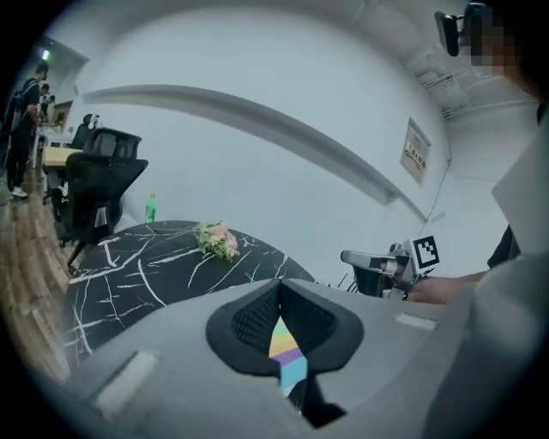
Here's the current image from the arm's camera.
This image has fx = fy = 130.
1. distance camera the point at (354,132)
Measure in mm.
730
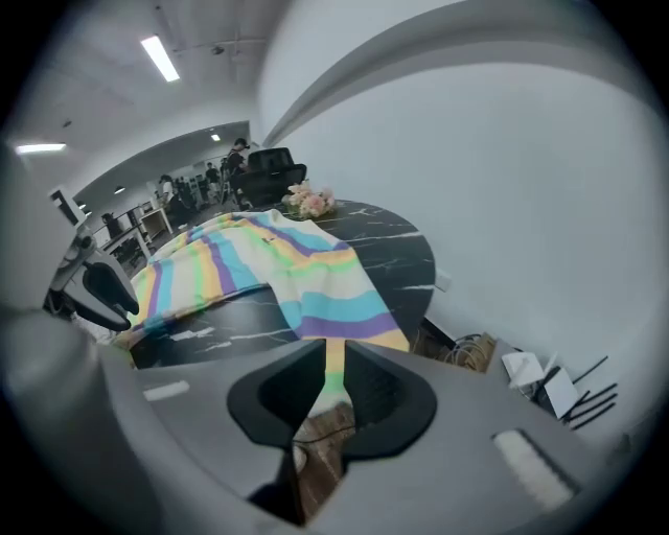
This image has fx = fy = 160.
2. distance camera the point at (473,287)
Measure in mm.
555
